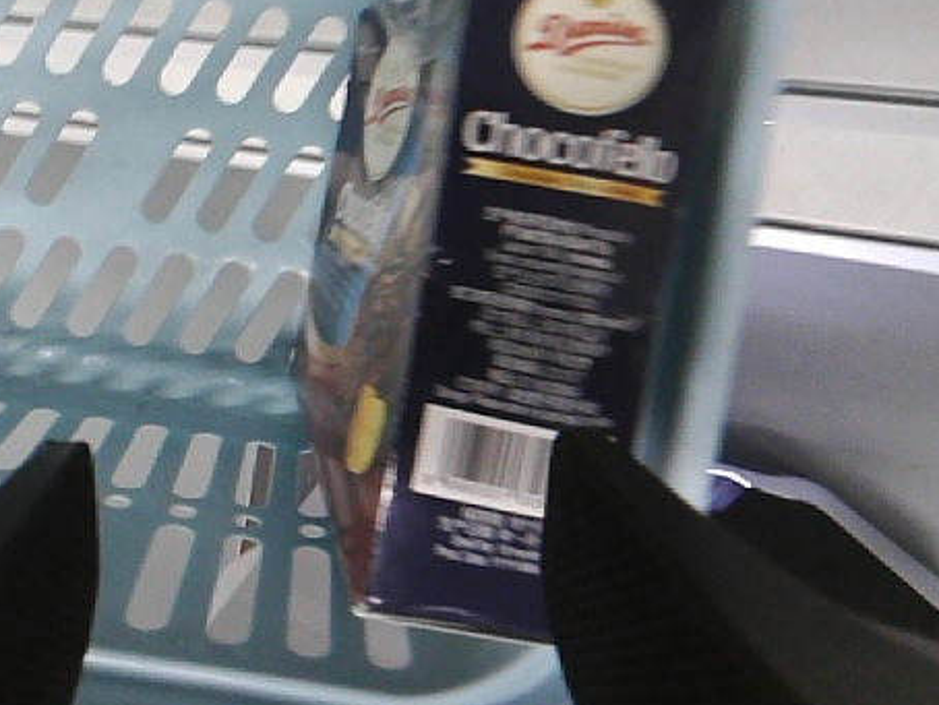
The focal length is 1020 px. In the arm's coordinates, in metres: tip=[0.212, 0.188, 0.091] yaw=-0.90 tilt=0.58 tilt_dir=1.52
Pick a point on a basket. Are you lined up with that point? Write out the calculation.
Basket: at (69, 189)
Where the gripper would land: (452, 443)
Error right in the image ≈ -0.152 m
Error up in the image ≈ 0.049 m
Image right, in the arm's axes = (cos(yaw), sin(yaw)) = (cos(-0.90), sin(-0.90)) = (0.622, -0.783)
Image up, in the arm's axes = (-sin(yaw), cos(yaw)) = (0.783, 0.622)
Move = error right × image right + error up × image up = -0.152 × (0.622, -0.783) + 0.049 × (0.783, 0.622) = (-0.056, 0.149) m
Target = tip + move = (0.212, 0.188) + (-0.056, 0.149) = (0.156, 0.337) m
Distance to move = √((-0.056)² + 0.149²) = 0.159 m
Lined up (within 0.02 m)? 0.159 ≥ 0.02, so no
